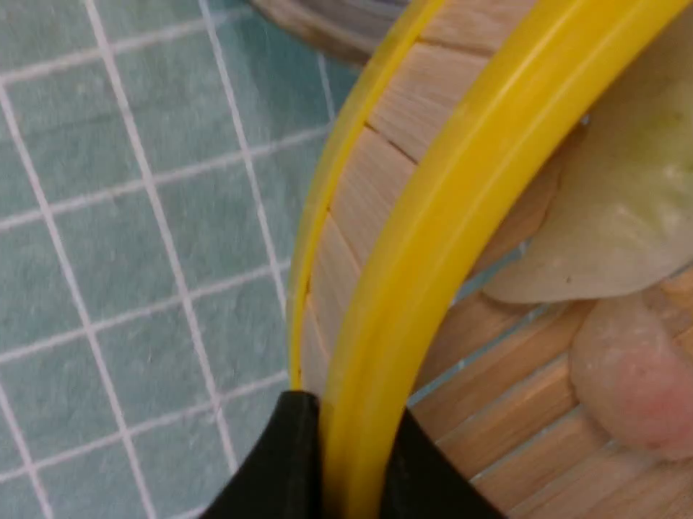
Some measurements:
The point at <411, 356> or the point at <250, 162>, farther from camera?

point at <250, 162>

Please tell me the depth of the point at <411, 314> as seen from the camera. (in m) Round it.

0.08

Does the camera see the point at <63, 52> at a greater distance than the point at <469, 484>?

yes

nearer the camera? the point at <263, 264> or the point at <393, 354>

point at <393, 354>

